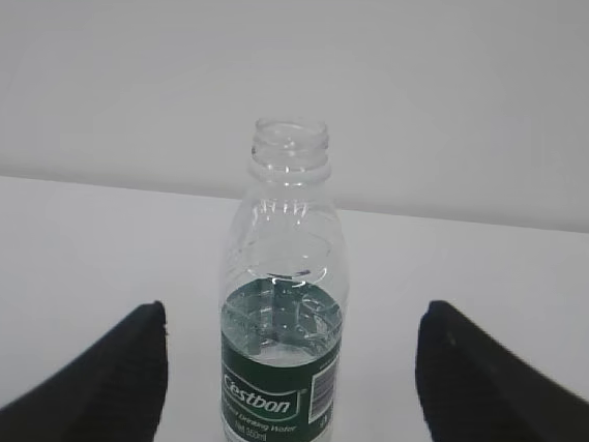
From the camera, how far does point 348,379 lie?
31.2cm

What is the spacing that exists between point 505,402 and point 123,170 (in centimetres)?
50.1

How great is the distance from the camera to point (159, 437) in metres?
0.27

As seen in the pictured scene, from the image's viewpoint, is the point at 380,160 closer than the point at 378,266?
No

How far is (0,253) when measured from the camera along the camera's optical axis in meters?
0.41

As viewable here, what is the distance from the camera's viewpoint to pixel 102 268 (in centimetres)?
39.9

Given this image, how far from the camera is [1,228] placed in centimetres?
44.3

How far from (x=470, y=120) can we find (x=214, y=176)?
0.25 metres

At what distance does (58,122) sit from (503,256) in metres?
0.44

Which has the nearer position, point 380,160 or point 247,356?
point 247,356

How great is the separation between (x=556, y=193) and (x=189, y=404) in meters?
0.39

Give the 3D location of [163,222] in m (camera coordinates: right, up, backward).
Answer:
(-0.120, -0.001, -0.463)

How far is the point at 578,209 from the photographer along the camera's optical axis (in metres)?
0.49

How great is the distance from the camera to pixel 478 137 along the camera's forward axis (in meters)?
0.47

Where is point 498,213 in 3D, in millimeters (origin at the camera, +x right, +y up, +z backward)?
(202, 7, -506)

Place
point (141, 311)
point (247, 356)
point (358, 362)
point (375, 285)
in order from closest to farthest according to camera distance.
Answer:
point (141, 311) < point (247, 356) < point (358, 362) < point (375, 285)

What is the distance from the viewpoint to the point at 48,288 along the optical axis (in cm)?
37.5

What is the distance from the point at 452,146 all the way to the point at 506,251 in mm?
106

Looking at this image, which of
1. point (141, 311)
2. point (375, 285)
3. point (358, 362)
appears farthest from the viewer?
point (375, 285)

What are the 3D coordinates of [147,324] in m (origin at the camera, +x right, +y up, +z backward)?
(-0.030, -0.021, -0.104)

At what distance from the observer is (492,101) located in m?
0.45

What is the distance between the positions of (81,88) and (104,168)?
0.08 metres
